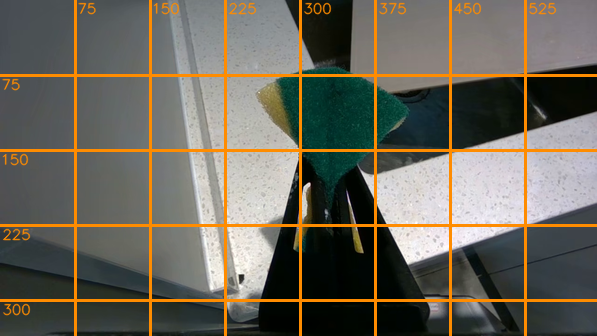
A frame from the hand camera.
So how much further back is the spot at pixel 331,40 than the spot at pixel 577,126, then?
0.31 meters
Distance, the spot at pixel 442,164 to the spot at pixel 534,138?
0.12 meters
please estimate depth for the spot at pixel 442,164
0.33 meters
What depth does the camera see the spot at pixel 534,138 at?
0.34 meters
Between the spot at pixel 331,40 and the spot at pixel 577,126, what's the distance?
0.46 meters
